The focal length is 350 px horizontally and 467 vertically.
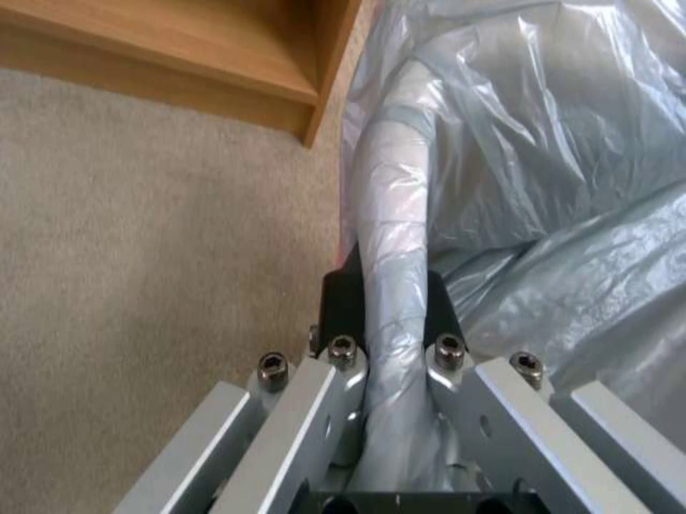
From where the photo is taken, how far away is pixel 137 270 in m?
0.340

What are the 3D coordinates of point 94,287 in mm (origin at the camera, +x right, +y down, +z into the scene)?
(-233, 20, 321)

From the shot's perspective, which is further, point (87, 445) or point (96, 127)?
point (96, 127)

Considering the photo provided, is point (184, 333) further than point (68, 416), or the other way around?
point (184, 333)

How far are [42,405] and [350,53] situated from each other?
1.738 ft

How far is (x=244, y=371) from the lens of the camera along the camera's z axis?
1.127 feet

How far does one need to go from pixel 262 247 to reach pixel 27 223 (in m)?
0.216

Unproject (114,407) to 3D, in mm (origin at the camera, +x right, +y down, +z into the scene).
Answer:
(-197, 96, 295)

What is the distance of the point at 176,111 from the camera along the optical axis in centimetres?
41.5

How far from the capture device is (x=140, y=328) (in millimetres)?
324

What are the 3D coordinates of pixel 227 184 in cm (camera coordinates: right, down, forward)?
(-13.7, -6.6, 40.8)

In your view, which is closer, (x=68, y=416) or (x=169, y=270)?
(x=68, y=416)

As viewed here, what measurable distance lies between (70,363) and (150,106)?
0.753ft

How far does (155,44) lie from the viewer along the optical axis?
353mm

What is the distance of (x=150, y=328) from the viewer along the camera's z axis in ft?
1.073

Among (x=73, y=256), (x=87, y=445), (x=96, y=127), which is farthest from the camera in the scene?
(x=96, y=127)

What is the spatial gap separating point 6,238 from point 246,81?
25.0 centimetres

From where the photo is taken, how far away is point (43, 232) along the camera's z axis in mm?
319

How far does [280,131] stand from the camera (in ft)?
1.516

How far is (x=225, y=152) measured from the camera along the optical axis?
0.421 metres

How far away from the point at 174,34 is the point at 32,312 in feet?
0.796

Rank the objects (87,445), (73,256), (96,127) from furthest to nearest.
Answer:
(96,127), (73,256), (87,445)

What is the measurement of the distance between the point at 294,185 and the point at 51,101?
0.265 metres
